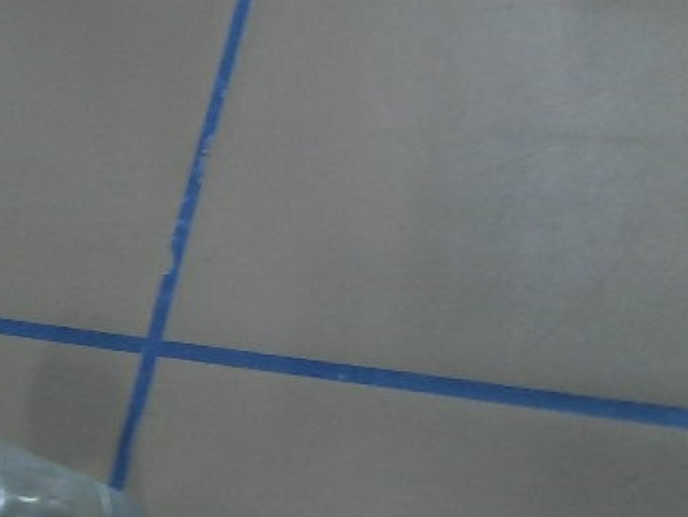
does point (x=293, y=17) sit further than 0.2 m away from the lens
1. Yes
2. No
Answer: 1
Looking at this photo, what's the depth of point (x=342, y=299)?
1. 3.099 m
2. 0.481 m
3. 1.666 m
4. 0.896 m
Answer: 2
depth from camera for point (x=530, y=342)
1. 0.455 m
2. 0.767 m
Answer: 1
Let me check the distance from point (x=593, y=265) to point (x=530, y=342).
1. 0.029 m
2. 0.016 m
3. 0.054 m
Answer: 3
